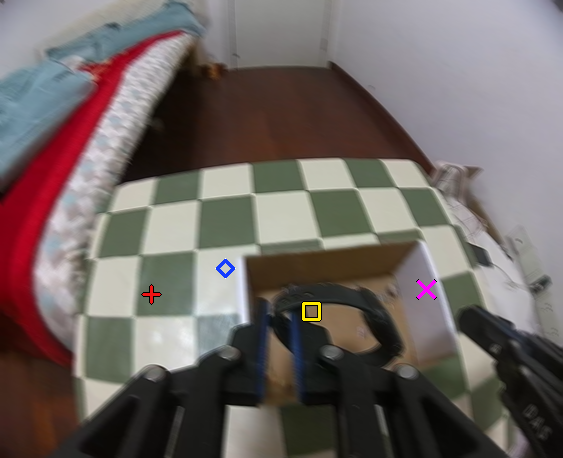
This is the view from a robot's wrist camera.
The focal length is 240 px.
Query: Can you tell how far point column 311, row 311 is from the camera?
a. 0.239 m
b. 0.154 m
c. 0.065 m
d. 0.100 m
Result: a
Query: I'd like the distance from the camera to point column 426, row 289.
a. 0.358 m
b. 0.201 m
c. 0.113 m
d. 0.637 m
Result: b
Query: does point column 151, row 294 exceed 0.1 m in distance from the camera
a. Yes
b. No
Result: a
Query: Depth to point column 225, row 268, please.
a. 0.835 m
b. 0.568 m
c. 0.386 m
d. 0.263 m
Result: d
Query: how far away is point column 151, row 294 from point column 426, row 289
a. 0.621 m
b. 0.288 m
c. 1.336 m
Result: b
